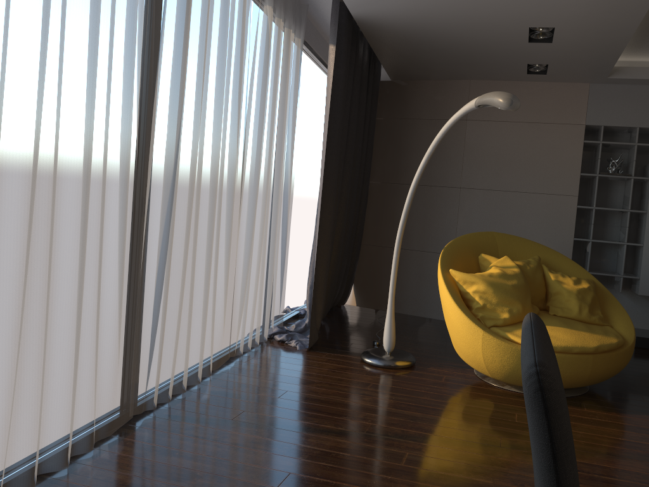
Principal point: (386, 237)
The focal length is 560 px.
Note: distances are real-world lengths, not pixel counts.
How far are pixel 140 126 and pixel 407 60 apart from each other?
3207mm

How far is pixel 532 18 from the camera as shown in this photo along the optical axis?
3.83 metres

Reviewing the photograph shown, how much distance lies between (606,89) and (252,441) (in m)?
4.61

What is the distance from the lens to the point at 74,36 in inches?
80.1

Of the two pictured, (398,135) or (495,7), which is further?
(398,135)

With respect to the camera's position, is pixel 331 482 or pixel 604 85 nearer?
pixel 331 482

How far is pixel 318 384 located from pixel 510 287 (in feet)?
4.59

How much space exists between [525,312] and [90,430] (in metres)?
2.58

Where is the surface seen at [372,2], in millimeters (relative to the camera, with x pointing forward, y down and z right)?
(3797, -1600, -86)

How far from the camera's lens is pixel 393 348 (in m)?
4.08

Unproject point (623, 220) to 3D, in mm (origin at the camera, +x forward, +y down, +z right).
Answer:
(5604, -177, 2387)

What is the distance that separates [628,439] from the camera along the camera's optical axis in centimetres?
298

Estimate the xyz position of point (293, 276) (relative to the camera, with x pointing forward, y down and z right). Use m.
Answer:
(5.19, 0.36, -0.86)

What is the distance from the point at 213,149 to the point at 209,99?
28 centimetres

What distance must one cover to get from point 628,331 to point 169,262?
3074 mm

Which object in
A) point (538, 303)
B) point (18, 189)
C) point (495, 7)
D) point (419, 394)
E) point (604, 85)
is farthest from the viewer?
point (604, 85)

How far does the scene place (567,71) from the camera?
508 cm

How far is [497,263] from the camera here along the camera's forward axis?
405cm

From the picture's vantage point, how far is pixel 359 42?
491 cm

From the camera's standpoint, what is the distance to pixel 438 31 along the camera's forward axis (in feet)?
14.0

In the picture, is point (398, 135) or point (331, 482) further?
point (398, 135)

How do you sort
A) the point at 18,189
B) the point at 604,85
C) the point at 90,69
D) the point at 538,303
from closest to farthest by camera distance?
the point at 18,189 < the point at 90,69 < the point at 538,303 < the point at 604,85

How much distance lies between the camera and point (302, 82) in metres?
4.92
